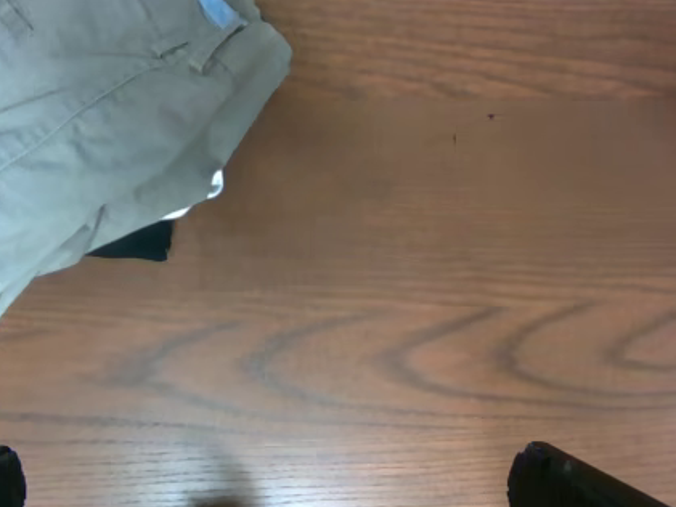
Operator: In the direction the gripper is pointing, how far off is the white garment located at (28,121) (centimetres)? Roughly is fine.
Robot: 22 cm
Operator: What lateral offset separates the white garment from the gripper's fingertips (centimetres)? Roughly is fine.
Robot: 13 cm left
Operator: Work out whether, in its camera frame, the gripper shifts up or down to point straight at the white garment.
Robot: up
